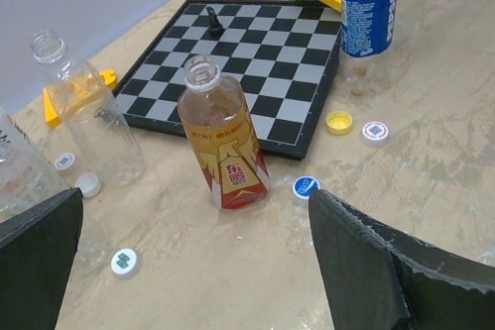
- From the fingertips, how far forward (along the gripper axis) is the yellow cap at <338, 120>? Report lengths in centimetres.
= 24.9
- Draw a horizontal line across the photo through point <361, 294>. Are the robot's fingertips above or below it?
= above
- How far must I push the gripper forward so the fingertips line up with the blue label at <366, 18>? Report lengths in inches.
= 11.4
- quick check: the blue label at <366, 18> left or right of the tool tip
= right
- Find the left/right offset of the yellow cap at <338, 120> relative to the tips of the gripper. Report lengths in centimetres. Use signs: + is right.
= 16.2
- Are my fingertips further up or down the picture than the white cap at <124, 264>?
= up
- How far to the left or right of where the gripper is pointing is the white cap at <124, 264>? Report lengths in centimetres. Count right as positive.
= -8.7
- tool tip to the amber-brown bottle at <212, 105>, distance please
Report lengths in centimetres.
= 18.5
